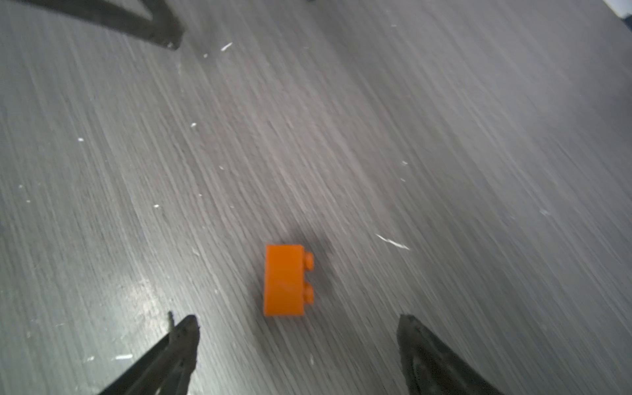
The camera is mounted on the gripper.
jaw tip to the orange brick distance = 2 centimetres
